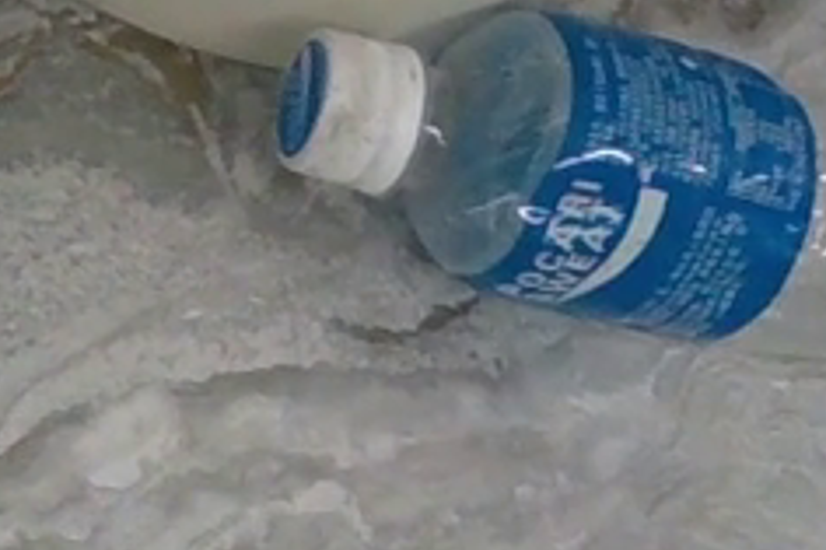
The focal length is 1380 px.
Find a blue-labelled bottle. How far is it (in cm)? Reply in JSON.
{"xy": [593, 169], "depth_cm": 27.8}
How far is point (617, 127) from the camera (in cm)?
27.9
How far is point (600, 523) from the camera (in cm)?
32.3
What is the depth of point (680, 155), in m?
0.286
